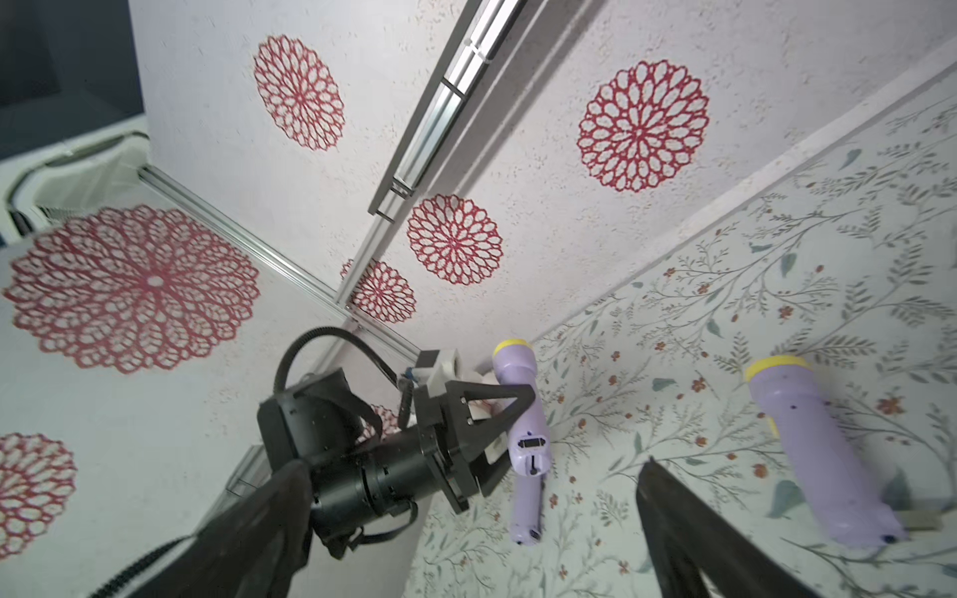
From the fingertips, the distance to the lilac flashlight located at (835, 482) comes to 0.28 meters.
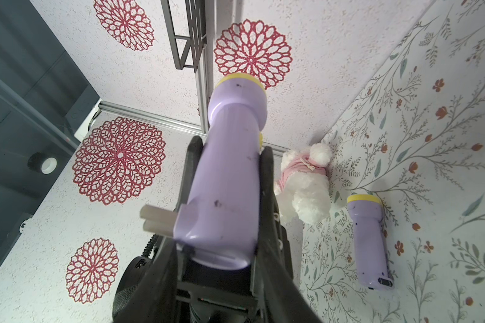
From the fingertips, the distance to the white plush toy comes to 0.40 meters.
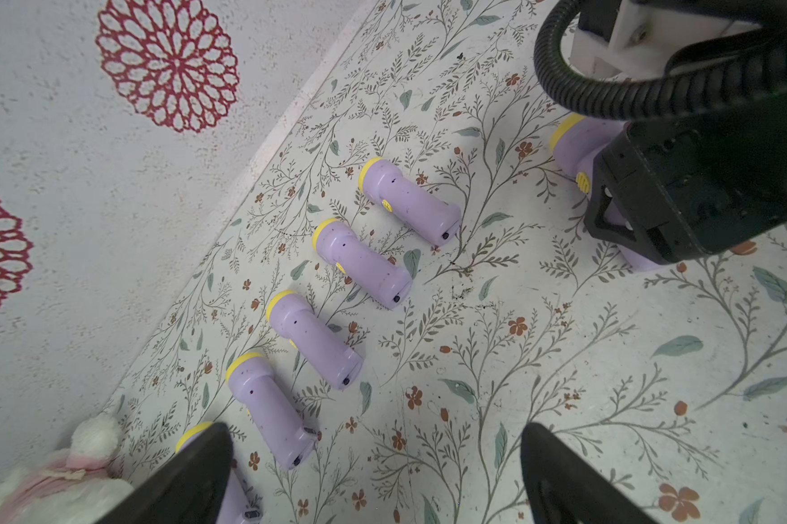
From the fingertips, the distance to the purple flashlight located at (331, 356) comes to 0.20 meters.
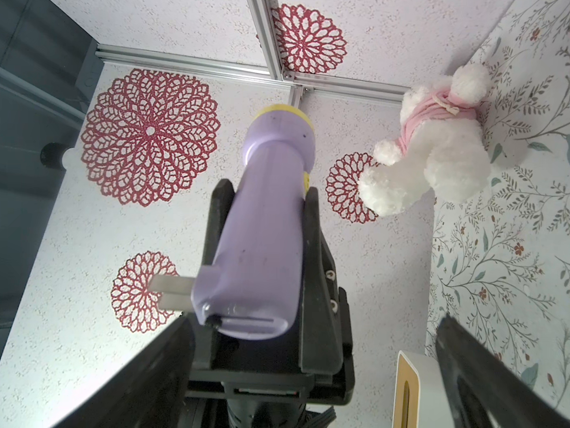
From the fingertips, the distance to the lilac flashlight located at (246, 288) comes to 0.03 meters.
